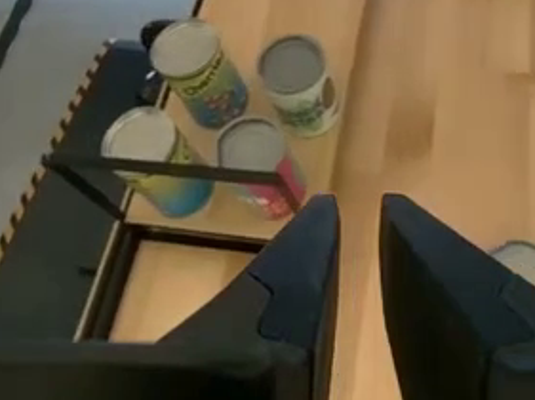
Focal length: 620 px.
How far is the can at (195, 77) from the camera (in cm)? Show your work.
Real size ≈ 5.8 cm
Edges: (176, 92), (224, 55)
Size in the image = √((224 − 176)² + (92 − 55)²) = 61 px
Distance = focal length × real size / size in the image = 620 × 5.8 / 61 = 59.0 cm
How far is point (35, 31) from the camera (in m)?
2.137
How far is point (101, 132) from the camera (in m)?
1.804
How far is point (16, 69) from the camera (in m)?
2.054
